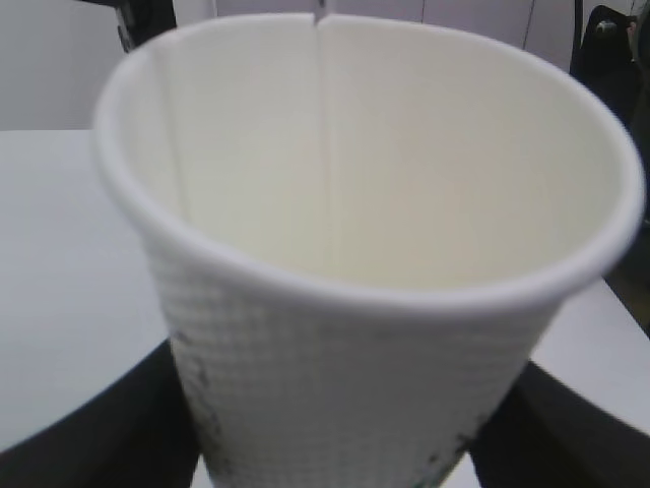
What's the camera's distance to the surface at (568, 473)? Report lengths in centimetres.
~6.8 centimetres

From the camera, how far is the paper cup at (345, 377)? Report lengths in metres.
~0.063 metres

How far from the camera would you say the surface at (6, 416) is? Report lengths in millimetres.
~280 millimetres

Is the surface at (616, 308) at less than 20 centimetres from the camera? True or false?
false

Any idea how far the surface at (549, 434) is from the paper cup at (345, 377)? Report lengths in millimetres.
~35 millimetres

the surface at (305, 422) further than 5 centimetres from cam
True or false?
true

